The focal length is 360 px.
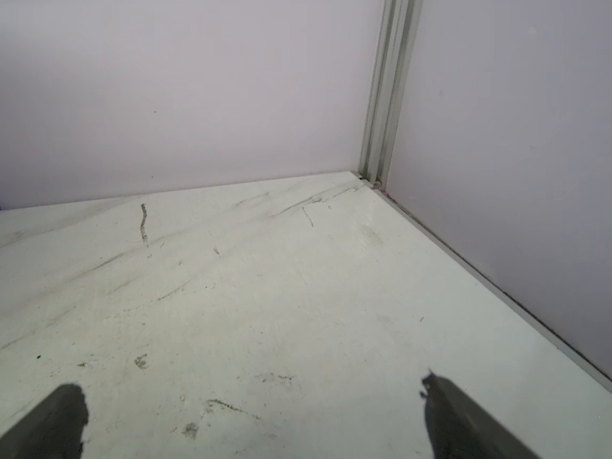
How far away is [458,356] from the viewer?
27.3cm

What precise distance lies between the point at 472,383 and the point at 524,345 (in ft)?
0.20

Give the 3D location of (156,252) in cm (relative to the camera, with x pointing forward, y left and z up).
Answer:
(31.7, 14.0, -2.0)

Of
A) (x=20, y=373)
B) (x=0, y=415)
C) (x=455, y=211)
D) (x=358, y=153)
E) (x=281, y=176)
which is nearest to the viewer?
(x=0, y=415)

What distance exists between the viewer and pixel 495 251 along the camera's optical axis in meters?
0.41

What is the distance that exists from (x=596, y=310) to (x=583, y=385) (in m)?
0.10

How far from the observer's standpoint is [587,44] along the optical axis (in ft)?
0.99

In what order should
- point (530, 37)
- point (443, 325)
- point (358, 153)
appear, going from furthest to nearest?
point (358, 153) > point (530, 37) > point (443, 325)

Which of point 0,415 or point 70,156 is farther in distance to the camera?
point 70,156

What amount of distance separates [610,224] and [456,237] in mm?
150

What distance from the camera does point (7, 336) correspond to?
0.741 ft

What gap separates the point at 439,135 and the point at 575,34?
15.4cm

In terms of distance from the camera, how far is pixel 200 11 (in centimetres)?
36.0

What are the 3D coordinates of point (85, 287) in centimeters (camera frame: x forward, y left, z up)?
(27.2, 18.0, -4.4)

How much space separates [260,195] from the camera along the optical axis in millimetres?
423

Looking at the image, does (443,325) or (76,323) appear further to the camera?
(443,325)

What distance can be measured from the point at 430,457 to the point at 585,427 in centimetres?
9.8

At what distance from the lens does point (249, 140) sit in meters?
0.46

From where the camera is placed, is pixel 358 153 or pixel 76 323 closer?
pixel 76 323

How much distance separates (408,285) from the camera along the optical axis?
12.87 inches

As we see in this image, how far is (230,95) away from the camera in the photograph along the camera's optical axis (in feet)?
1.38

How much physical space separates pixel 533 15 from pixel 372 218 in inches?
8.67

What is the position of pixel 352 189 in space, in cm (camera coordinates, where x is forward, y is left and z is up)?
(46.0, -5.5, 4.9)
